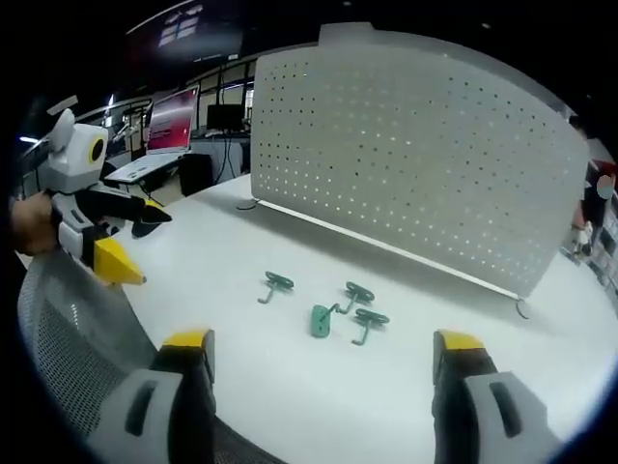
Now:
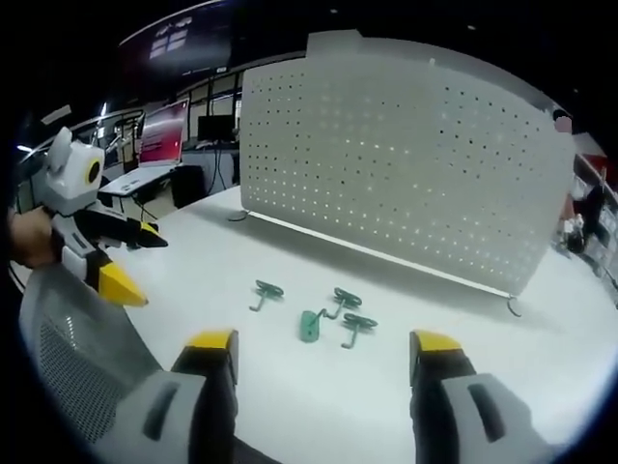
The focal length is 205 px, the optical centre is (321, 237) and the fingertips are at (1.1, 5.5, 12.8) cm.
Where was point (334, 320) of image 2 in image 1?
[346, 315]
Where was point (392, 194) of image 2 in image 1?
[406, 188]
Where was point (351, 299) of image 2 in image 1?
[363, 293]
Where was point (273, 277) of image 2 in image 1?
[284, 268]
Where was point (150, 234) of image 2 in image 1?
[154, 209]
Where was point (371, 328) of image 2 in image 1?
[383, 324]
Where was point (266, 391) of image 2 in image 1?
[273, 389]
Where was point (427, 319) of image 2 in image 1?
[438, 318]
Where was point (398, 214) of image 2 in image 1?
[411, 208]
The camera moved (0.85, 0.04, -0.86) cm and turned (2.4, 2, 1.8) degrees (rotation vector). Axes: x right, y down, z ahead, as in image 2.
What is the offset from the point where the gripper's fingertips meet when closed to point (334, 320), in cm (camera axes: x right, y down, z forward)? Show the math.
In image 1: (346, 315)
Lens distortion: small
With the camera's turn undone = (346, 315) rotated by (-2.4, -2, -1.8) degrees = (342, 324)
Disparity in x = 342 - 334 = 8 px, too small to triangulate
Depth by eye ≈ 25.7 cm
Right of the camera ≈ 1.8 cm
Down from the camera ≈ 11.1 cm
From the fingertips = (right, down, depth) - fingertips = (1.8, 11.1, 25.7) - (1.1, 5.5, 12.8) = (0.7, 5.6, 12.9) cm
Would closing now pinch that exact spot? no
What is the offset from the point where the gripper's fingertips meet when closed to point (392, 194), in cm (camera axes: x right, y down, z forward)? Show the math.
In image 1: (406, 188)
Lens distortion: small
With the camera's turn undone = (406, 188) rotated by (-2.4, -2, -1.8) degrees = (396, 195)
Disparity in x = 396 - 392 = 4 px, too small to triangulate
Depth by eye ≈ 33.4 cm
Right of the camera ≈ 12.3 cm
Down from the camera ≈ -7.4 cm
From the fingertips = (right, down, depth) - fingertips = (12.3, -7.4, 33.4) - (1.1, 5.5, 12.8) = (11.2, -12.9, 20.6) cm
Would closing now pinch that exact spot? no
